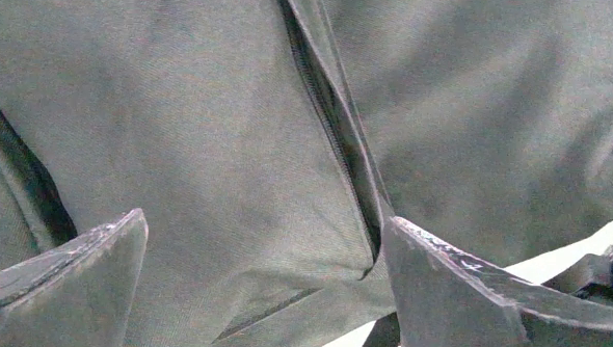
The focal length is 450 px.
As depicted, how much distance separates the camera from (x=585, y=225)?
0.886 ft

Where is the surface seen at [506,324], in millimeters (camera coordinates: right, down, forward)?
(33, 25, 76)

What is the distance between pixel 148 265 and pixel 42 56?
0.343 feet

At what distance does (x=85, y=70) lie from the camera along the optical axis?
0.617ft

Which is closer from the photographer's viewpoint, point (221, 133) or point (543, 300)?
point (543, 300)

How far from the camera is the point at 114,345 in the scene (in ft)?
0.393

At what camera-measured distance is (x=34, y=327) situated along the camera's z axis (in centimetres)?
7.9

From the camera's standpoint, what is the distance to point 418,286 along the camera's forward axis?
0.119 meters

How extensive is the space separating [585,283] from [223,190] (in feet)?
0.656

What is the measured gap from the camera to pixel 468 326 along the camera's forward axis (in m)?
0.090

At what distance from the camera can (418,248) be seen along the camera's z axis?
0.392ft

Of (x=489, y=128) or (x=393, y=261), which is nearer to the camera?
(x=393, y=261)

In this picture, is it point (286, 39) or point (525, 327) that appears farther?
point (286, 39)

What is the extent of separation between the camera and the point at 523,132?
11.21 inches

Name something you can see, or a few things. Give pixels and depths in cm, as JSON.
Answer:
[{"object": "zipper", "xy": [325, 118], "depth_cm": 22.4}]

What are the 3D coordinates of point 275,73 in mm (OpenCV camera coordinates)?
(-15, -48, 214)

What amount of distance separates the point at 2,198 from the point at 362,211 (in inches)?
6.73

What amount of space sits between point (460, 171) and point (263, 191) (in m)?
0.134
